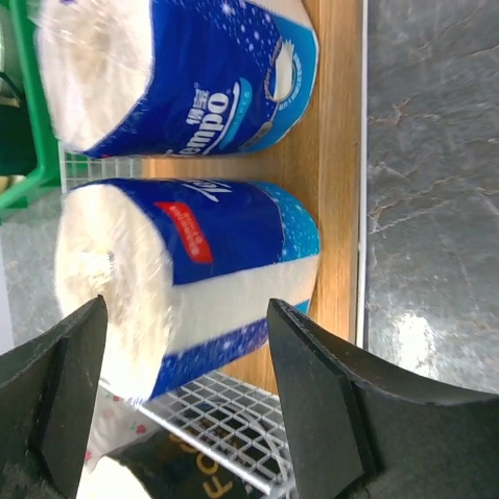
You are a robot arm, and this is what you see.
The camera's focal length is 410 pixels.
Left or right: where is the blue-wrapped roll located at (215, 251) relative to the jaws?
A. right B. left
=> A
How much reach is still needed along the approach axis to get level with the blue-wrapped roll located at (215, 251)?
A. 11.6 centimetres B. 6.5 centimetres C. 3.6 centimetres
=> C
